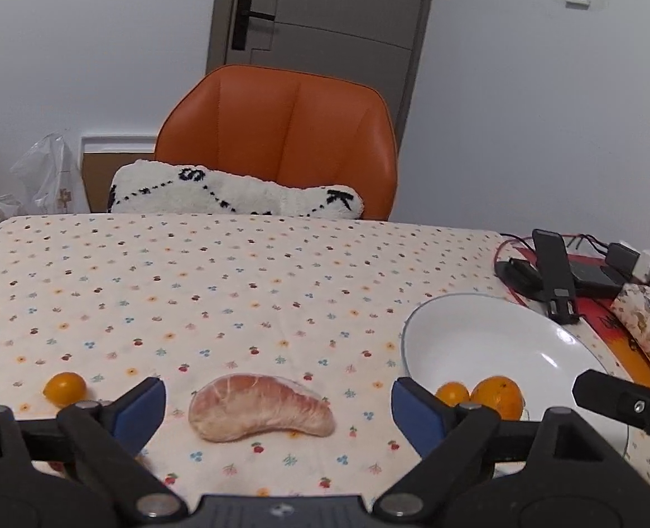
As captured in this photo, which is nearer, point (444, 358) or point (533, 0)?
point (444, 358)

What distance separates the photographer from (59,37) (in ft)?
3.810

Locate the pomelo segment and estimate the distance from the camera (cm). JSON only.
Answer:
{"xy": [262, 407], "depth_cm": 23.8}

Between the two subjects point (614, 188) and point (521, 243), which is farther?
point (614, 188)

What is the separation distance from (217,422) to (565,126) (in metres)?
1.154

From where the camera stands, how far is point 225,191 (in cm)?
71.7

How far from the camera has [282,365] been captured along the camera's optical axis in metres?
0.293

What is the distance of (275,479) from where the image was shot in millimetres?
211

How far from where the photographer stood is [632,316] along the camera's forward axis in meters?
0.429

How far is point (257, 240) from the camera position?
0.449 m

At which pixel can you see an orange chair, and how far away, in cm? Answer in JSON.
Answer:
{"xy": [280, 135], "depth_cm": 80.7}

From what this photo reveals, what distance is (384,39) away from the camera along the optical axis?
156.1 cm

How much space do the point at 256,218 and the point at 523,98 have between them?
1.044 meters

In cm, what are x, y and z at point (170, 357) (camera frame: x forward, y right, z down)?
(27.5, -10.9, 6.6)

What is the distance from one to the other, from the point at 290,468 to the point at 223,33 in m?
1.562

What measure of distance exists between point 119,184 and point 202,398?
60.9 centimetres

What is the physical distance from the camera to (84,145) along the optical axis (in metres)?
1.394

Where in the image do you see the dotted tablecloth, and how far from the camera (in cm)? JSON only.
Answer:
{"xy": [197, 292], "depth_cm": 34.8}

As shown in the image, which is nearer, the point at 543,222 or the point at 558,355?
the point at 558,355

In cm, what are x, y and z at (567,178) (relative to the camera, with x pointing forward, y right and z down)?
(98.3, 67.1, -23.7)

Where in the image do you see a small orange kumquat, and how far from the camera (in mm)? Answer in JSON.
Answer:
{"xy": [64, 388], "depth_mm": 208}
